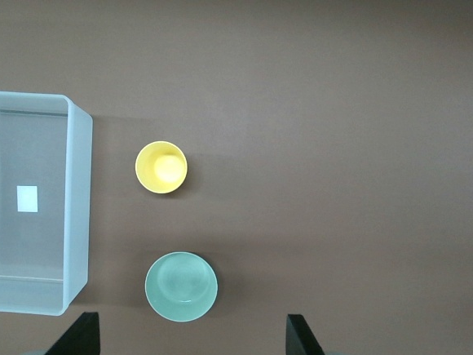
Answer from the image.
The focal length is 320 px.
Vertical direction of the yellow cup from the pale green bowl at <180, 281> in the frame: up
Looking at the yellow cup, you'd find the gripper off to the right in this shot.
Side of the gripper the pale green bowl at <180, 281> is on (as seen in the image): left
